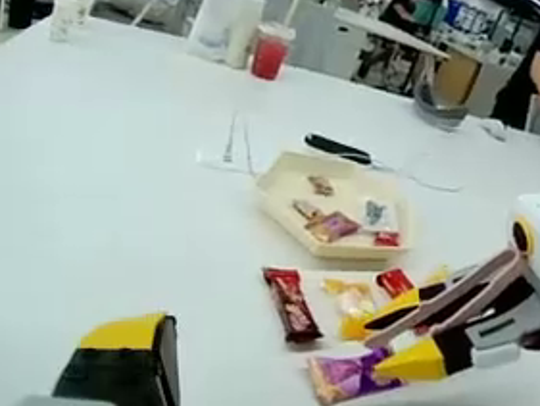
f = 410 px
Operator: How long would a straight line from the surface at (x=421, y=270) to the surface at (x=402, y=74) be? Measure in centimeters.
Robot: 394.8
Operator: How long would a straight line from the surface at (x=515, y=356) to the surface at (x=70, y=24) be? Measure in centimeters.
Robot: 93.5
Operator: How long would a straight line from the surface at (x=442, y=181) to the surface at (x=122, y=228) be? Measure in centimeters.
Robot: 57.8
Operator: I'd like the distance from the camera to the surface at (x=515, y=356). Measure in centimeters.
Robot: 22.5
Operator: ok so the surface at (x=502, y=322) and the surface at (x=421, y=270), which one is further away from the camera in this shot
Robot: surface at (x=421, y=270)
